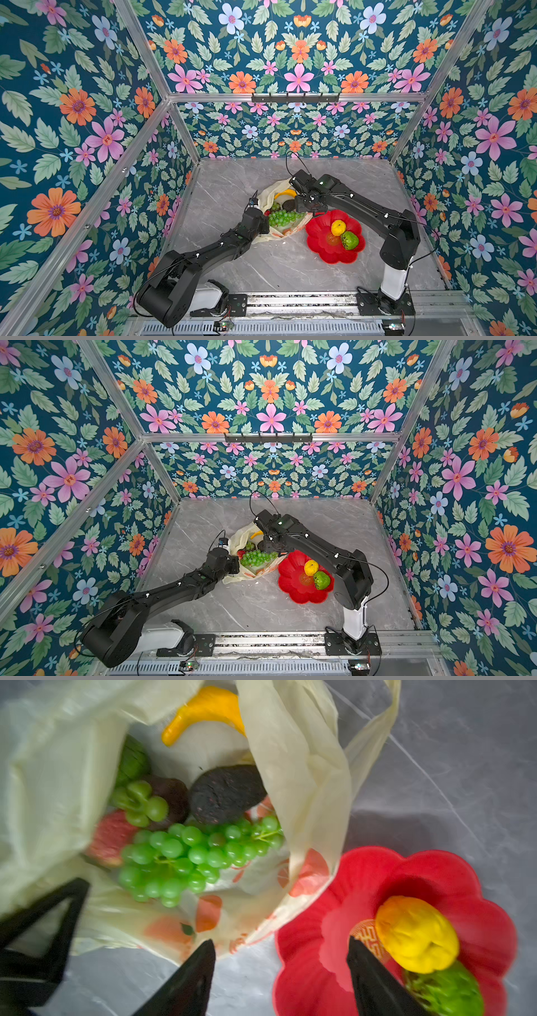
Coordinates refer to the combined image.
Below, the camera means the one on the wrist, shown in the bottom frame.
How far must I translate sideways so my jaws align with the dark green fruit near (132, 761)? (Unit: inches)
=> left by 6 inches
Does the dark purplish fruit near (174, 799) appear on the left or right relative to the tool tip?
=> left
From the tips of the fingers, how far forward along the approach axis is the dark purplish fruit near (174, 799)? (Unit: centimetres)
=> around 13 centimetres
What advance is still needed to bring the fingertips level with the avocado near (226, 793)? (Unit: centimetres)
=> around 12 centimetres
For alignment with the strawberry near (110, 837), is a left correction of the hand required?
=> yes
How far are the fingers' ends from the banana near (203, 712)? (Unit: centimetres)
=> around 22 centimetres
